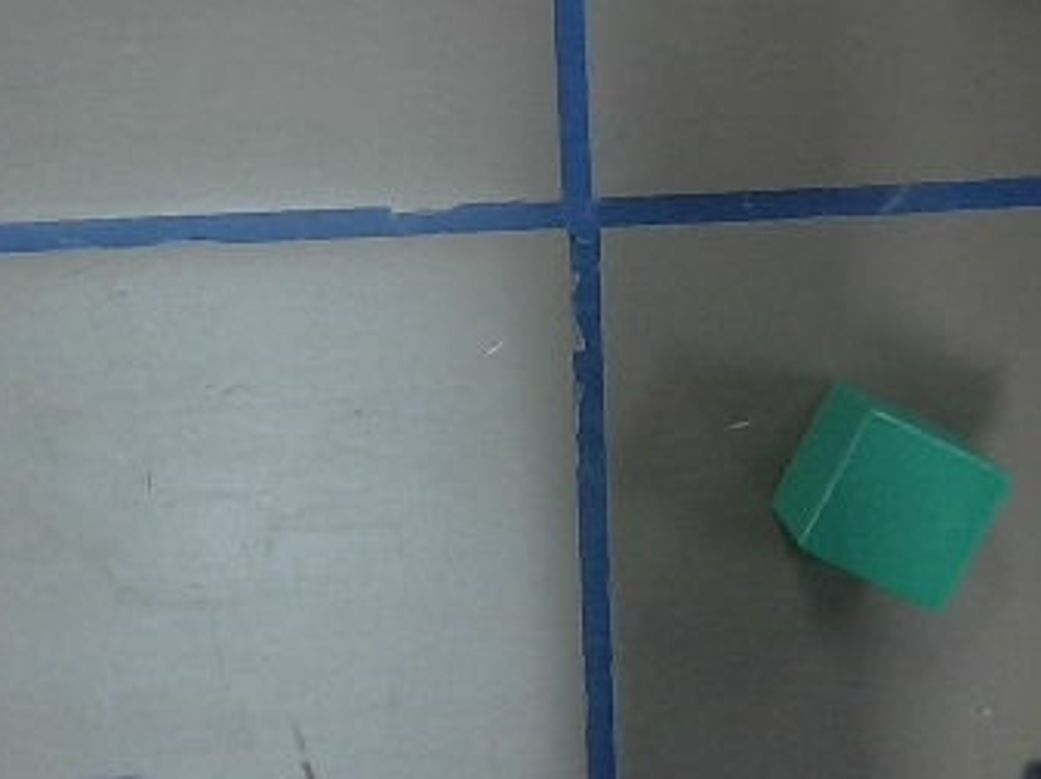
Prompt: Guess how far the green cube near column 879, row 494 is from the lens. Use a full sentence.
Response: From the lens, the green cube near column 879, row 494 is about 43.7 cm away.

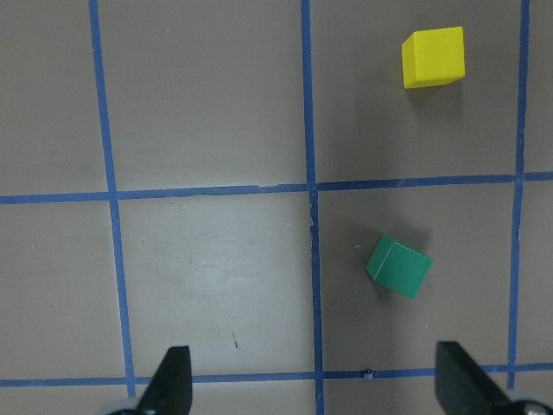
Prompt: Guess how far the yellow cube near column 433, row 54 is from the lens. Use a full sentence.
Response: From the lens, the yellow cube near column 433, row 54 is about 40.7 cm away.

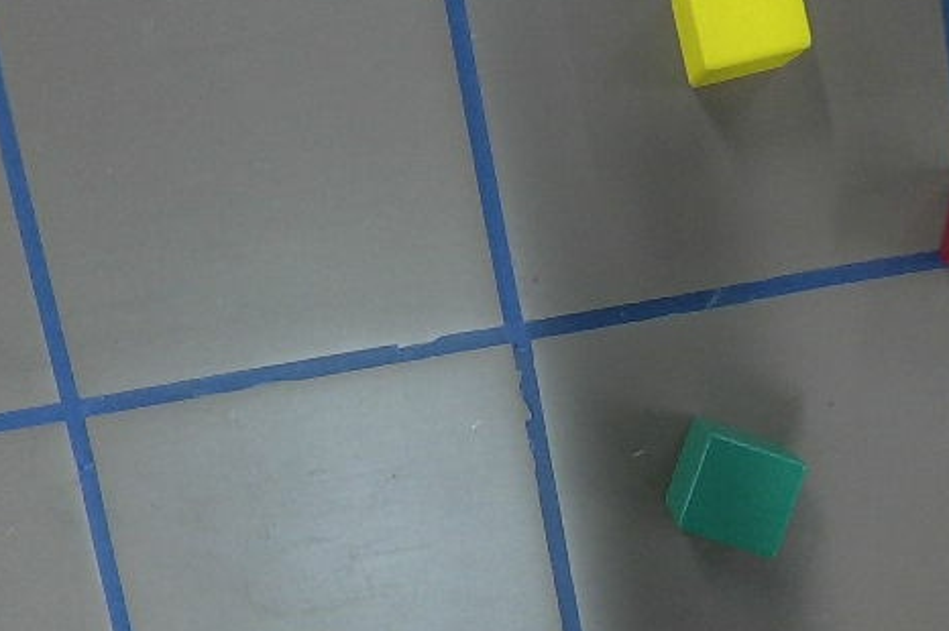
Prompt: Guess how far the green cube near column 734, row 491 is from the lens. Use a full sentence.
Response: From the lens, the green cube near column 734, row 491 is about 45.2 cm away.

